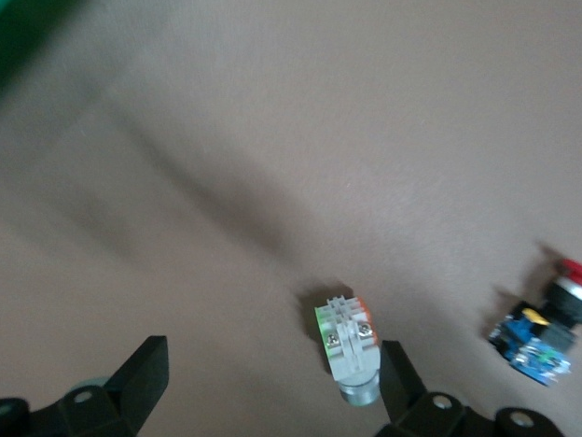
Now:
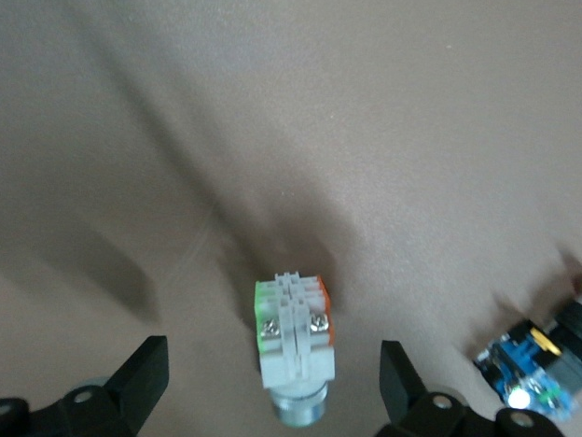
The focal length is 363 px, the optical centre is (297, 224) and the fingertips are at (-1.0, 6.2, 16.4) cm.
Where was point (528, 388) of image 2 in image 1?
[529, 353]
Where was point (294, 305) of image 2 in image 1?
[346, 321]
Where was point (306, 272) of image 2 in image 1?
[349, 294]
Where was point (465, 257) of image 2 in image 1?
[466, 261]
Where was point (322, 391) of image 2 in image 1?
[375, 378]
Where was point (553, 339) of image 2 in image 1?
[543, 313]
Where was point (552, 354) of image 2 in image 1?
[541, 325]
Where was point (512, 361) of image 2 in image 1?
[515, 335]
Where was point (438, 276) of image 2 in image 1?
[448, 279]
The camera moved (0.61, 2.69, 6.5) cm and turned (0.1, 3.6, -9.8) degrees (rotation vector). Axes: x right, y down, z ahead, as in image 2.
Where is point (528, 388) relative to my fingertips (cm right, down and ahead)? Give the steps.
Match in image 1: (529, 353)
Lens distortion: small
Without the rotation = (529, 353) rotated by (-0.1, -3.6, 9.8) degrees = (474, 384)
Shift in x = 474 - 528 = -54 px
Pixels from centre = 474 - 297 = 177 px
Depth = (focal length * move right - pixels from centre * move ahead) / shift = (363 * 0.61 - 177 * 6.5) / (-54) = (221.43 - 1150.5) / (-54) = -929.07 / (-54) = 17.2 cm
Right of the camera ~ 11.1 cm
Down from the camera ~ 7.9 cm
Offset = (right, down, depth) - fingertips = (11.1, 7.9, 17.2) - (-1.0, 6.2, 16.4) = (12.1, 1.7, 0.8) cm
Between the fingers? no
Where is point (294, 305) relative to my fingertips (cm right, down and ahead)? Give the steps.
Match in image 1: (346, 321)
Lens distortion: small
Without the rotation = (346, 321) rotated by (-0.1, -3.6, 9.8) degrees = (306, 326)
Shift in y = 326 - 305 = 21 px
Pixels from centre = 326 - 224 = 102 px
Depth = (focal length * move down - pixels from centre * move ahead) / shift = (363 * 2.69 - 102 * 6.5) / 21 = (976.47 - 663) / 21 = 313.47 / 21 = 14.9 cm
Right of the camera = (x - centre x) * depth / focal length = (294 - 297) * 14.9 / 363 = -0.1 cm
Down from the camera = (y - centre y) * depth / focal length = (305 - 224) * 14.9 / 363 = 3.3 cm
Offset = (right, down, depth) - fingertips = (-0.1, 3.3, 14.9) - (-1.0, 6.2, 16.4) = (0.9, -2.9, -1.5) cm
Between the fingers? no
